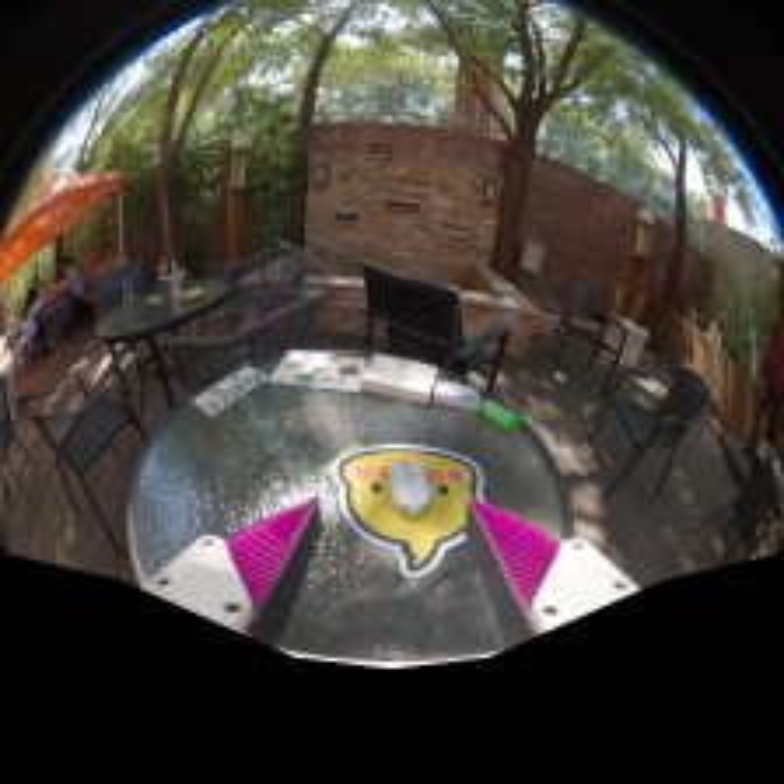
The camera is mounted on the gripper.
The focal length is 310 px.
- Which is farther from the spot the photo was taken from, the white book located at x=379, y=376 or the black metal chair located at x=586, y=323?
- The black metal chair
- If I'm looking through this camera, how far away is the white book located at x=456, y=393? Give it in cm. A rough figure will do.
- 66 centimetres
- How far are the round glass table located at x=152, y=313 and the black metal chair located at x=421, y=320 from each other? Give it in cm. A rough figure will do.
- 118 centimetres
